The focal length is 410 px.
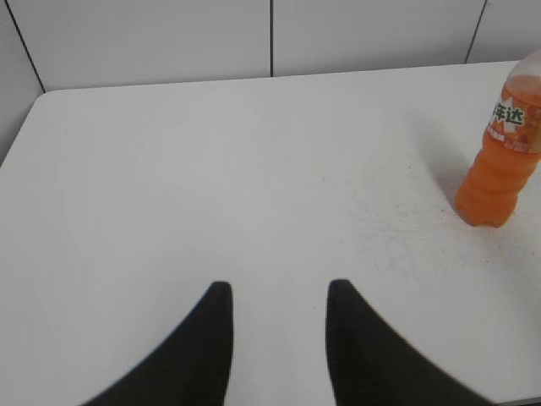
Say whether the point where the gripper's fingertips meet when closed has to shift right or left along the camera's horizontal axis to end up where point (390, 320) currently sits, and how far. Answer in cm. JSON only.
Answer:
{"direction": "right", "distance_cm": 11.2}

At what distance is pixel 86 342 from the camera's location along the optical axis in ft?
1.270

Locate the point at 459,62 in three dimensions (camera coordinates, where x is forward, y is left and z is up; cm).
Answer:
(81.7, -36.8, 24.7)

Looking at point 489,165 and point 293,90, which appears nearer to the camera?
point 489,165

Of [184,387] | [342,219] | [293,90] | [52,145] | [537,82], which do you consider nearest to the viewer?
[184,387]

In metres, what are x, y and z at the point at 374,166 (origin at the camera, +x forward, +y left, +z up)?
(0.571, -0.142, 0.032)

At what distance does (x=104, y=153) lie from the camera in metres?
0.595

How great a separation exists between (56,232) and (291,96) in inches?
16.33

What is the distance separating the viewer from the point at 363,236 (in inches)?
18.85

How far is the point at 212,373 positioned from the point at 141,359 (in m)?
0.326

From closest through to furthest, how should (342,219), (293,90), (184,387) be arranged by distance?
(184,387)
(342,219)
(293,90)

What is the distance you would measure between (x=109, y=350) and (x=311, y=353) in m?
0.184

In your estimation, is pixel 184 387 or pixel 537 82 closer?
pixel 184 387

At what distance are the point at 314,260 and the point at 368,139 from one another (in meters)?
0.241

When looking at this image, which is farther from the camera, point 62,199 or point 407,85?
point 407,85

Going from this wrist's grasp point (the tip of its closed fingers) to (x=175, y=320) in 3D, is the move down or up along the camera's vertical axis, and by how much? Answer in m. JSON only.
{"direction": "down", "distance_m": 0.092}

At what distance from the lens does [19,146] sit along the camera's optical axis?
0.606 metres

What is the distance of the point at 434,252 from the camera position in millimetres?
463

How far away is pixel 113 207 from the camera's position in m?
0.515

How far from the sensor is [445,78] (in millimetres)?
747

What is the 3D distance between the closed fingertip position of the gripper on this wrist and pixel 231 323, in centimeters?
1.5

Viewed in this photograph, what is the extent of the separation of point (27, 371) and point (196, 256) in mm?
182

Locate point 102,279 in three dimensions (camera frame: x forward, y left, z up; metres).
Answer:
(0.439, 0.176, -0.095)

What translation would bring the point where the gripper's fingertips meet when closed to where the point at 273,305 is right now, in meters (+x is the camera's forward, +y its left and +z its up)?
(0.294, 0.000, -0.080)

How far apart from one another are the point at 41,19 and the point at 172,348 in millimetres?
695

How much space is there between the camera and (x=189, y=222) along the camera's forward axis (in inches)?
19.52

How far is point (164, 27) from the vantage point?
669mm
